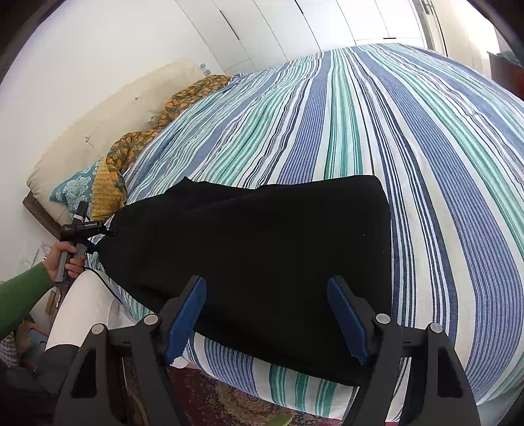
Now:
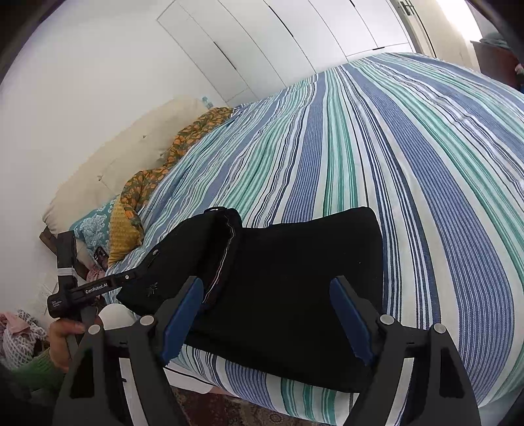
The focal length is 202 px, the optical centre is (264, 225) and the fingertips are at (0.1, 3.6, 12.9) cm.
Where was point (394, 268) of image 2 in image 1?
[405, 246]
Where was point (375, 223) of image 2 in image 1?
[382, 194]
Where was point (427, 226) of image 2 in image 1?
[438, 207]
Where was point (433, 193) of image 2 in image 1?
[444, 176]
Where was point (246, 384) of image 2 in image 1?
[227, 367]
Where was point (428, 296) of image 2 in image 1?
[444, 279]
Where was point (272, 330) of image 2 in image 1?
[262, 304]
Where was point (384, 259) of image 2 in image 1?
[393, 235]
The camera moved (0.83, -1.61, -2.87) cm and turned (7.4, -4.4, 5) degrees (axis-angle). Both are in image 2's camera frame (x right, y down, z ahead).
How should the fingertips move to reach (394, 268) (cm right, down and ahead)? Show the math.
In image 1: (405, 246)
Lens distortion: too large to triangulate
Depth by eye ≈ 14.9 cm
Right of the camera ≈ 11.5 cm
Down from the camera ≈ 3.8 cm
Offset = (right, down, depth) − fingertips = (11.5, 3.8, 14.9) − (0.1, 3.6, 12.9) = (11.4, 0.2, 2.0) cm
Between the fingers? no
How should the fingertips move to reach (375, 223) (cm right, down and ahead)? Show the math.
In image 1: (382, 194)
Lens distortion: too large to triangulate
Depth by eye ≈ 18.0 cm
Right of the camera ≈ 11.1 cm
Down from the camera ≈ -0.2 cm
Offset = (right, down, depth) − fingertips = (11.1, -0.2, 18.0) − (0.1, 3.6, 12.9) = (11.0, -3.8, 5.1) cm
Between the fingers? no
